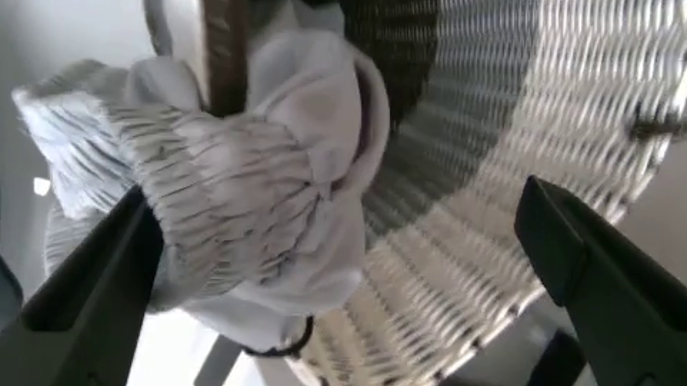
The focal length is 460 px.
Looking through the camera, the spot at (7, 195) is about 53.9 cm away.
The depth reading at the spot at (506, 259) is 34.0 cm.
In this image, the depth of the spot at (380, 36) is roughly 55.8 cm.
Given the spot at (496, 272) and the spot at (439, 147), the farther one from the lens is the spot at (439, 147).
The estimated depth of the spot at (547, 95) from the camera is 37.6 cm.
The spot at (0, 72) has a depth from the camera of 50.0 cm.
